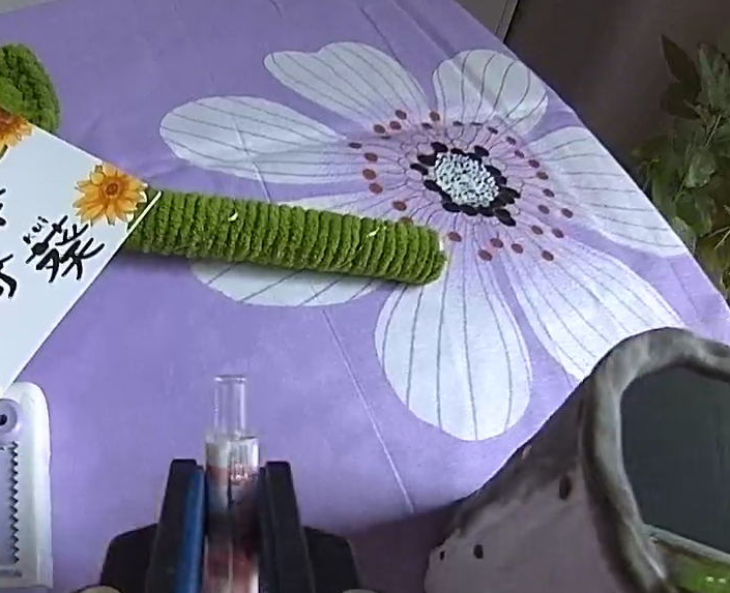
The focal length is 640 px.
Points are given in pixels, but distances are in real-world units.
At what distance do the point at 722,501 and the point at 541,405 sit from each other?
4.11 inches

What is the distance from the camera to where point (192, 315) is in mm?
220

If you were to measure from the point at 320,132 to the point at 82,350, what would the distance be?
15.3 cm

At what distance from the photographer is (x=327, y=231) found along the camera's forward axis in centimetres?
22.8

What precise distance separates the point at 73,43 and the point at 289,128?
0.442ft

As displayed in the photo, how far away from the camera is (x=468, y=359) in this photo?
9.31 inches

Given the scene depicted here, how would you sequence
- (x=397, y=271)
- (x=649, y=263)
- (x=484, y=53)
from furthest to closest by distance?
(x=484, y=53)
(x=649, y=263)
(x=397, y=271)

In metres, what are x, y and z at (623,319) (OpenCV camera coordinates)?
(0.117, 0.009, 0.268)

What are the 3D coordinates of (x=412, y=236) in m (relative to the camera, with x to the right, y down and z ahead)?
(0.018, -0.022, 0.239)

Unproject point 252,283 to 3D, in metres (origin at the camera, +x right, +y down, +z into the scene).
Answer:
(-0.042, -0.005, 0.235)

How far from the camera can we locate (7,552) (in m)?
0.15

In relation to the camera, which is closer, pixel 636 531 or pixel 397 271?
pixel 636 531

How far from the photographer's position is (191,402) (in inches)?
7.93

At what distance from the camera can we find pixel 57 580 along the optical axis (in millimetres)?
156

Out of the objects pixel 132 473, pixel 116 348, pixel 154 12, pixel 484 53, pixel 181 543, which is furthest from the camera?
pixel 484 53

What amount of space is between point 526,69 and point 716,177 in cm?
25.5

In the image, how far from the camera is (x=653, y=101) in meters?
0.74

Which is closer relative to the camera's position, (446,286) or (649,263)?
(446,286)

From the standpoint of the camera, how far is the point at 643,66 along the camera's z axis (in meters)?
0.73

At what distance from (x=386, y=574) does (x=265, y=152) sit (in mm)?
185

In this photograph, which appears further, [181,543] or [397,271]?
[397,271]

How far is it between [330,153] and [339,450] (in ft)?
0.45

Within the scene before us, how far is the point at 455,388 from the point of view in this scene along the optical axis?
0.748 ft
